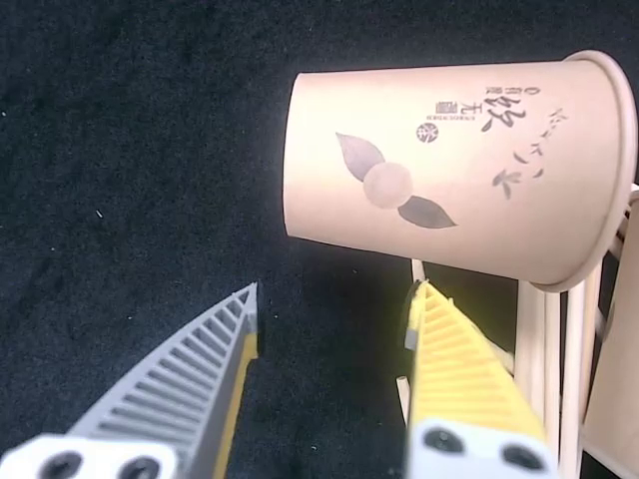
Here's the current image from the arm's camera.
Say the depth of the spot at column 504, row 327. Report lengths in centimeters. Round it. 18 cm.
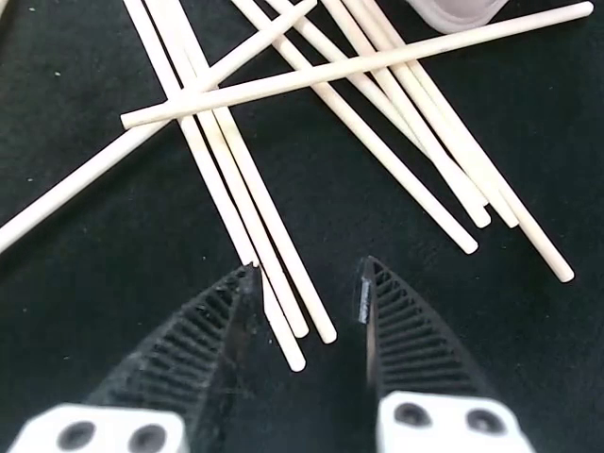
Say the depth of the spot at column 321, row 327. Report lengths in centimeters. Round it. 16 cm.
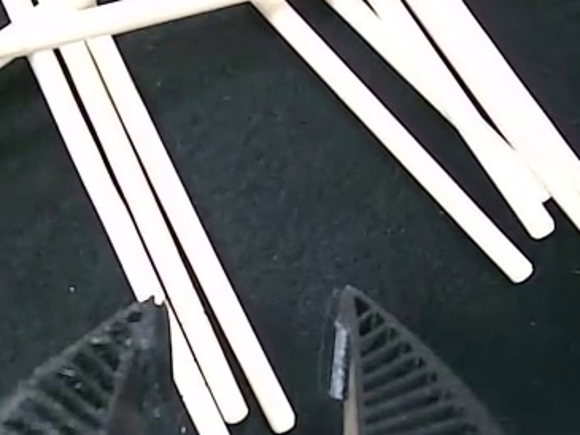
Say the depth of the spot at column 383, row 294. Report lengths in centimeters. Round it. 17 cm.
